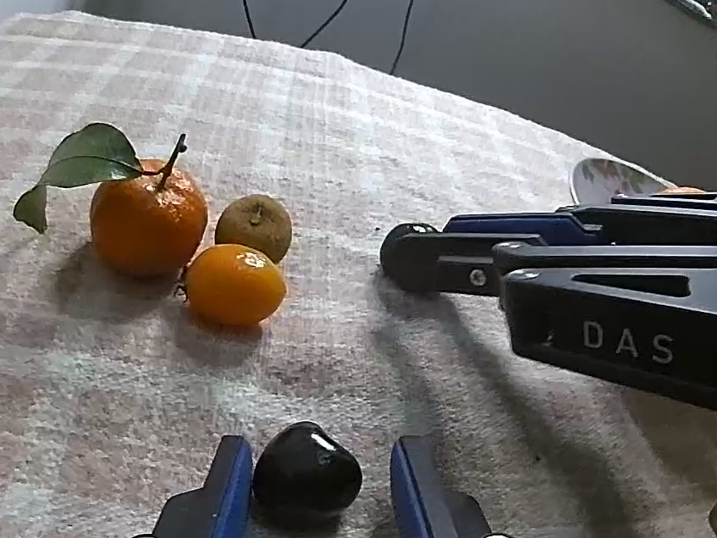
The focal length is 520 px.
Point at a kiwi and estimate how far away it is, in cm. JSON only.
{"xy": [254, 221], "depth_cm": 16.3}
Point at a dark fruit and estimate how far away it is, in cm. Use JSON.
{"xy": [306, 478], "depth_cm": 11.3}
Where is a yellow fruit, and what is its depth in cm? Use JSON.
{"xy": [235, 286], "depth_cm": 14.6}
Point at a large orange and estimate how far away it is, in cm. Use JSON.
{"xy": [151, 221], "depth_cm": 14.4}
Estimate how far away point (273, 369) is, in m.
0.148
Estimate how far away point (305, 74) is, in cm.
30.5
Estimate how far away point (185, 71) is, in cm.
26.6
